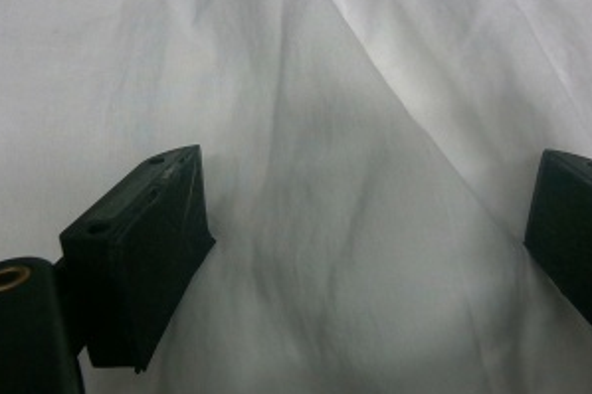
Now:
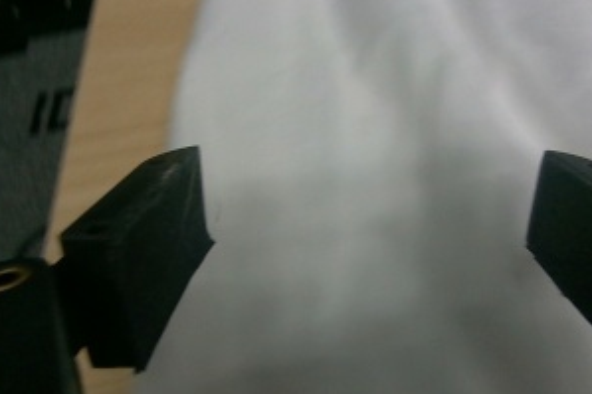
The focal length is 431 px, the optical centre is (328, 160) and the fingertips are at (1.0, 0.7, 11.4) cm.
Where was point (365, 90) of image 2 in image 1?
[211, 37]
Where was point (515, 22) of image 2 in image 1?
out of view
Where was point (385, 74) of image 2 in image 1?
[236, 16]
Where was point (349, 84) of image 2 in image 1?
[193, 30]
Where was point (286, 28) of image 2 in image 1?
out of view
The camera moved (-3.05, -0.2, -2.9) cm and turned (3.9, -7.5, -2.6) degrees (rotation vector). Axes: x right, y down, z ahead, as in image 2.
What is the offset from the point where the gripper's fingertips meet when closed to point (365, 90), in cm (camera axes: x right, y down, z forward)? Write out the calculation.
Match in image 1: (211, 37)
Lens distortion: small
Without the rotation = (211, 37) rotated by (-3.9, 7.5, 2.6) degrees = (276, 67)
Shift in x = 276 - 365 = -89 px
Pixels from centre = 276 - 328 = -52 px
Depth = (focal length * move right - pixels from centre * move ahead) / shift = (431 * (-3.05) - (-52) * (-2.9)) / (-89) = (-1314.55 - 150.8) / (-89) = -1465.35 / (-89) = 16.5 cm
Right of the camera = (x - centre x) * depth / focal length = (365 - 328) * 16.5 / 431 = 1.4 cm
Down from the camera = (y - centre y) * depth / focal length = (90 - 160) * 16.5 / 431 = -2.7 cm
Offset = (right, down, depth) - fingertips = (1.4, -2.7, 16.5) - (1.0, 0.7, 11.4) = (0.4, -3.4, 5.1) cm
Would closing now pinch that exact spot? no
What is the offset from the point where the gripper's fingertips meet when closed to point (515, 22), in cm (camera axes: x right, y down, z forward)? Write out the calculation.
Match in image 1: out of view, so can't triangulate
Depth by eye ~ 17.5 cm
Right of the camera = (x - centre x) * depth / focal length = (515 - 328) * 17.5 / 431 = 7.6 cm
Down from the camera = (y - centre y) * depth / focal length = (22 - 160) * 17.5 / 431 = -5.6 cm
Offset = (right, down, depth) - fingertips = (7.6, -5.6, 17.5) - (1.0, 0.7, 11.4) = (6.6, -6.3, 6.1) cm
Would closing now pinch that exact spot? no
